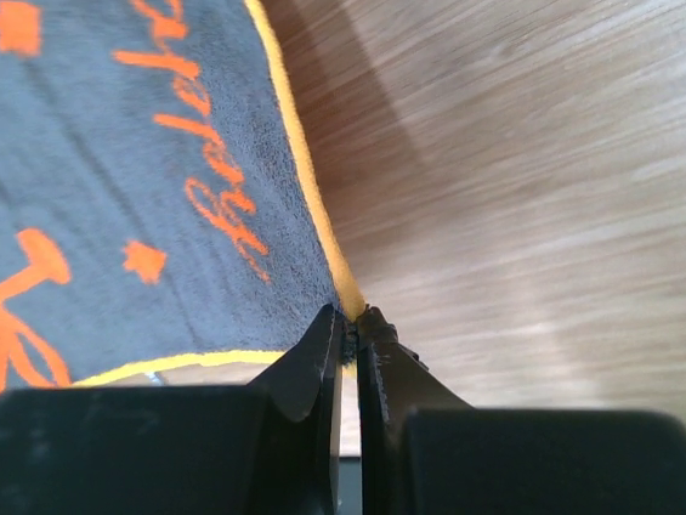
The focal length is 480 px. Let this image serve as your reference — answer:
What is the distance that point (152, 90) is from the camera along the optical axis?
20.0 cm

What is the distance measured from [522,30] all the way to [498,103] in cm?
2.2

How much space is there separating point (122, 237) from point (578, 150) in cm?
21.9

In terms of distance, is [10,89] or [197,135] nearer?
[197,135]

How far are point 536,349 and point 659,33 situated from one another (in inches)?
4.71

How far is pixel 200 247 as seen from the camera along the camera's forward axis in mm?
229

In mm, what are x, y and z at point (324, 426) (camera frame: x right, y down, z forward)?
(-3, 31, 87)

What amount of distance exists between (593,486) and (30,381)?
442 mm

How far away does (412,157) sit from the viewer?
171 millimetres

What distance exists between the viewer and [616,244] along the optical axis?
158 mm

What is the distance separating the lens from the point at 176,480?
1.24 inches

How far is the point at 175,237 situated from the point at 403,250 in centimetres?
11.4

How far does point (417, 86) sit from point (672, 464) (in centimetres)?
14.6

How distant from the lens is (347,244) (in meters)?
0.203

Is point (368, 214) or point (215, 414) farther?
point (368, 214)

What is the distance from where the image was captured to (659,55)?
0.415 feet

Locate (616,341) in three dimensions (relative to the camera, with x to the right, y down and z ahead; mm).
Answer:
(104, 32, 176)

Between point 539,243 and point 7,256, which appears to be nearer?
point 539,243

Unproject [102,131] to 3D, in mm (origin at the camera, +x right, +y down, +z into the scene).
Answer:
(-111, -58, 222)

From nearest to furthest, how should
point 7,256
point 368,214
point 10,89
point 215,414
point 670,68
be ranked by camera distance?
point 215,414 → point 670,68 → point 368,214 → point 10,89 → point 7,256

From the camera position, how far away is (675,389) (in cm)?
17.6

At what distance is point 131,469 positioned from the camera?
3.2 cm

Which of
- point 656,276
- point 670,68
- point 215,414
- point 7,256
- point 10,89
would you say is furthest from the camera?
point 7,256
